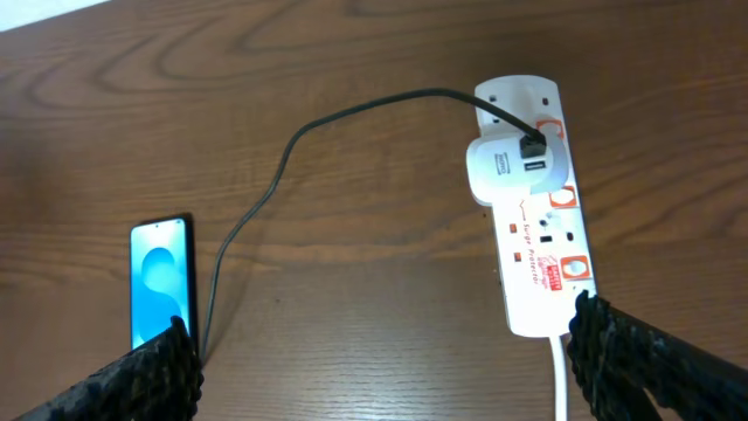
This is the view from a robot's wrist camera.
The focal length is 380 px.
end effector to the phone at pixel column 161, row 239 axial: 272mm
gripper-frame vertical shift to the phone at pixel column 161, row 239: down by 121mm
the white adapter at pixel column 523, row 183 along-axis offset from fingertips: 177mm
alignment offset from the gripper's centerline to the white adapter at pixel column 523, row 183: right by 106mm; down by 22mm
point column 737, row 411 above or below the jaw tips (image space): below
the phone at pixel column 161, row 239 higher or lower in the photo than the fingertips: higher
